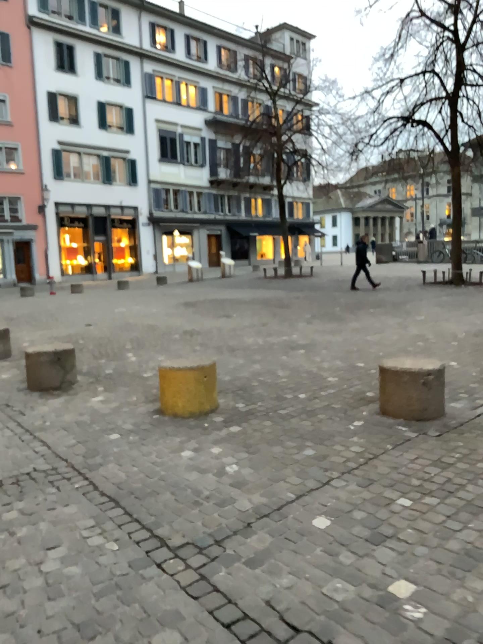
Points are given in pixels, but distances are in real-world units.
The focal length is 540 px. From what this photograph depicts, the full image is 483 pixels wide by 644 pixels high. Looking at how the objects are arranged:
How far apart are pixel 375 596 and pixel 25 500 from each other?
198 cm

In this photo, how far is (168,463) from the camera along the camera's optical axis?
350 centimetres

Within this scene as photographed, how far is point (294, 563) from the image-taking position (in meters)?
2.33

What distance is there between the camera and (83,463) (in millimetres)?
3592

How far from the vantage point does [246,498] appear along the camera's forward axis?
2959 millimetres

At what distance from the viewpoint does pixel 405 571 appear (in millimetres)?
2229

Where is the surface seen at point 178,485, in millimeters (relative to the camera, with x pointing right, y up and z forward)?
(-363, -1002, 3162)

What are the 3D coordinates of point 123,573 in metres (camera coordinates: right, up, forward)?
(-0.50, -1.11, 2.31)

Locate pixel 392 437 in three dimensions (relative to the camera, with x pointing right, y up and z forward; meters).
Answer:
(1.06, -0.85, 3.74)

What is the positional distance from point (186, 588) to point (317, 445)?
1.66m

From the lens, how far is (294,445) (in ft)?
12.1

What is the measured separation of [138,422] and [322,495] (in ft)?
6.18

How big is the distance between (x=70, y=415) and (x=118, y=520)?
6.83 ft

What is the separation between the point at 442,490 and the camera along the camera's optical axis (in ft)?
9.55

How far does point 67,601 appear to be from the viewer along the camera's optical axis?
2.12 m

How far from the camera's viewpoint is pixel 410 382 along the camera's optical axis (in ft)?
13.2
